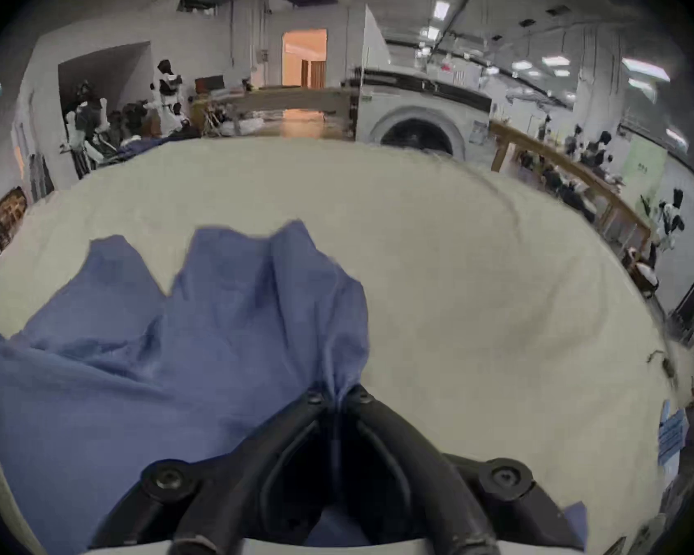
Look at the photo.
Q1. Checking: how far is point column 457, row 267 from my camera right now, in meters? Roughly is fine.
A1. Approximately 0.23 meters.

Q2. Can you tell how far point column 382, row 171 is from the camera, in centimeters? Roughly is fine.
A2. The depth is 42 centimeters.

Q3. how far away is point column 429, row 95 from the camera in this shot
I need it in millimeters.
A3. Roughly 759 millimeters from the viewpoint.

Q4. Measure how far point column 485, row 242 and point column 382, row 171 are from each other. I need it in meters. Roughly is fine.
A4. approx 0.24 meters

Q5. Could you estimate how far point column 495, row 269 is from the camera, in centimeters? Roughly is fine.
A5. 24 centimeters or so.

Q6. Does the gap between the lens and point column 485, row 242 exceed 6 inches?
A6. Yep.

